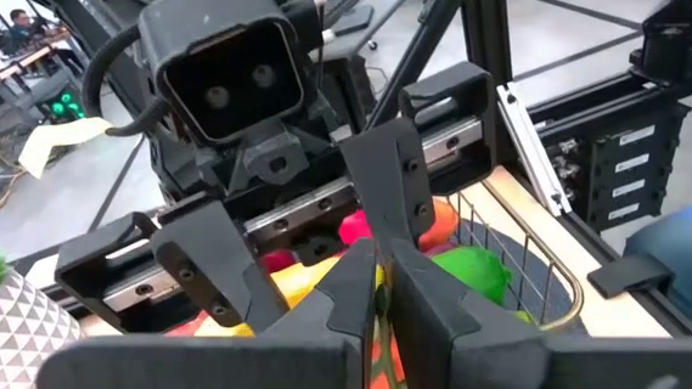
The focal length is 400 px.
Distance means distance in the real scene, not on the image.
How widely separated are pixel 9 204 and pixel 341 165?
4.27m

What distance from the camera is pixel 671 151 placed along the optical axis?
1.697 ft

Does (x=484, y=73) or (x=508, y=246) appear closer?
(x=484, y=73)

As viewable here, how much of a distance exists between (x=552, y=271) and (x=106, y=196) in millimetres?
3171

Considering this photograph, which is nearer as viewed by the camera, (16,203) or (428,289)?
(428,289)

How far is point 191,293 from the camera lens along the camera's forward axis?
5.81 inches

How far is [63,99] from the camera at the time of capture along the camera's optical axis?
4191 millimetres

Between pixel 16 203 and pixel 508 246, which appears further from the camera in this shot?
pixel 16 203

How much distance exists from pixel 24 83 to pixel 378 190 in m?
5.53

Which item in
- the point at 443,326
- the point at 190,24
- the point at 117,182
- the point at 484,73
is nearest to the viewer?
the point at 443,326

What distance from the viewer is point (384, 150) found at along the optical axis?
0.460 ft

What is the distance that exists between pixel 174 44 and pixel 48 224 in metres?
3.40

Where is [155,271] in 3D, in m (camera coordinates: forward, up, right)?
(0.156, -0.031, -0.076)

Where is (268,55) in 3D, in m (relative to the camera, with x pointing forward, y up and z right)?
(0.136, 0.048, -0.027)

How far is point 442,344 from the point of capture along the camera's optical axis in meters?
0.06

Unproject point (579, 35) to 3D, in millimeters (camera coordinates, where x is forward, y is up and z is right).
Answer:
(2696, 1091, 1605)

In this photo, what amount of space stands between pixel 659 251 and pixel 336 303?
62.6 centimetres

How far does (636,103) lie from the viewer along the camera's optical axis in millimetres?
484

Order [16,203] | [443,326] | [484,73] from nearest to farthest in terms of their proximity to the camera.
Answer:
[443,326] → [484,73] → [16,203]

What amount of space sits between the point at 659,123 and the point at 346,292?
23.17 inches

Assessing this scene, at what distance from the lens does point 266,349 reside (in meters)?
0.04

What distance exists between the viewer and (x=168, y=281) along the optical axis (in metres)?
0.16

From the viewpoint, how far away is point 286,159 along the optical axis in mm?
154
